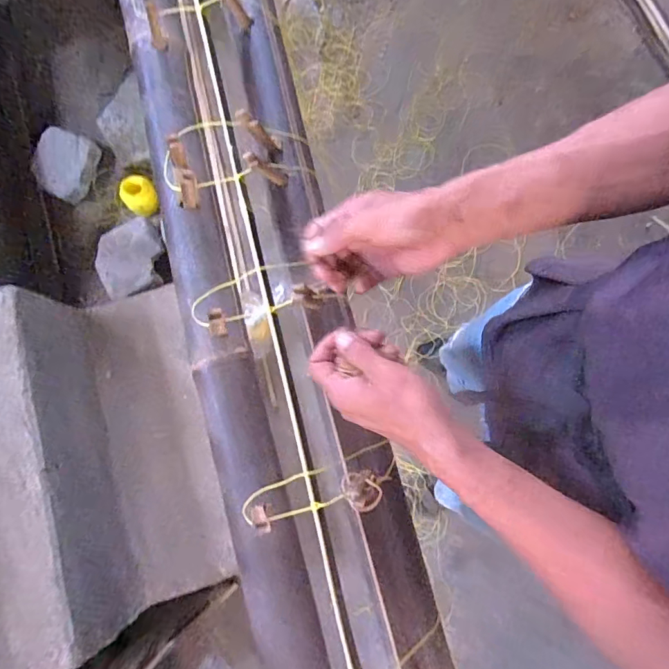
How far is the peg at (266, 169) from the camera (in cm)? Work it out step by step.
Edges: (244, 154), (288, 182)
Real size ≈ 5.2 cm
Size in pixels = √((288 - 244)² + (182 - 154)²) = 52 px
Focal length ≈ 460 px
Depth = focal length × real size / size in pixels = 460 × 5.2 / 52 = 46.0 cm
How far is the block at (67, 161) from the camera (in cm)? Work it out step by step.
Edges: (78, 134), (52, 197)
Real size ≈ 21.2 cm
Size in pixels = √((78 - 52)² + (197 - 134)²) = 68 px
Depth = focal length × real size / size in pixels = 460 × 21.2 / 68 = 143.4 cm
